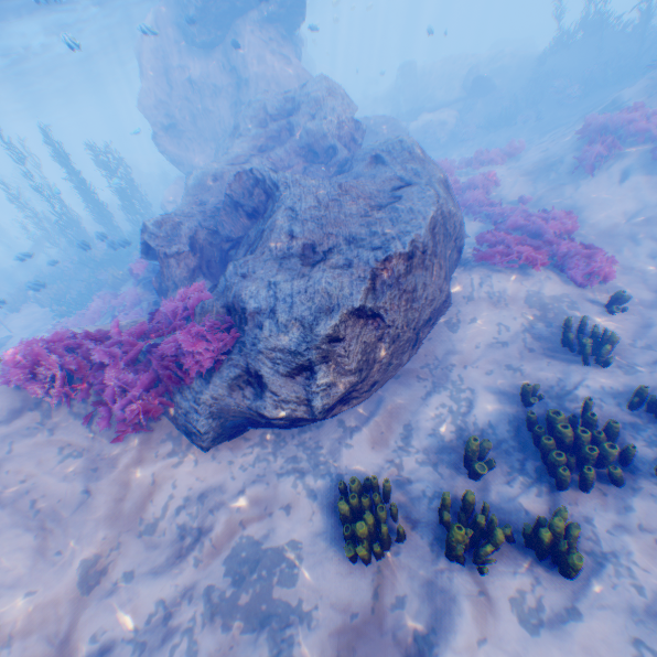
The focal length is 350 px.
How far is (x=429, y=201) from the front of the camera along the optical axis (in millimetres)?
7102

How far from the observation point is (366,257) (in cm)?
586

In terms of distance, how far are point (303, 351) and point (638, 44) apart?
2613 centimetres

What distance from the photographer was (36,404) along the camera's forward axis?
19.2 feet

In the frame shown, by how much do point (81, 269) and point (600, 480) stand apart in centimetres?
2589

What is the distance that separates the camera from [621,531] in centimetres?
441

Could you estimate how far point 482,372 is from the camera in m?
7.12

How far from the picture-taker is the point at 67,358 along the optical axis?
586 cm

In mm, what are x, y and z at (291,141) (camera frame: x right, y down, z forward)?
(-1341, -6850, 13059)

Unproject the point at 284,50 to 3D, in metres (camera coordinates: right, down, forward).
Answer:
(-2.18, -14.08, 18.08)

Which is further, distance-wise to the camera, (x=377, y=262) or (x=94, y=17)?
(x=94, y=17)

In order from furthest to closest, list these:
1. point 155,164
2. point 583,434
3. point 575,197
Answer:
1. point 155,164
2. point 575,197
3. point 583,434

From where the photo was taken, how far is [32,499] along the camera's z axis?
5106 mm

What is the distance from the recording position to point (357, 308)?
5263mm

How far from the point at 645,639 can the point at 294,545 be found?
3937 mm

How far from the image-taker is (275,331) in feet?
17.6

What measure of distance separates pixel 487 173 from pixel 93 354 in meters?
14.7

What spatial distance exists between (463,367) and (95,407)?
6.96 m

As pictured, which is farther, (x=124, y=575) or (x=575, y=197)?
(x=575, y=197)

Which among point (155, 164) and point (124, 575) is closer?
point (124, 575)

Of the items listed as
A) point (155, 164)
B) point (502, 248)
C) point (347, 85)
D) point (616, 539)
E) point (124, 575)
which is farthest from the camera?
point (347, 85)

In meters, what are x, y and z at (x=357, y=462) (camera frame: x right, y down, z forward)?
(0.49, 2.23, 5.82)

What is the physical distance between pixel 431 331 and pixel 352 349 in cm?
340
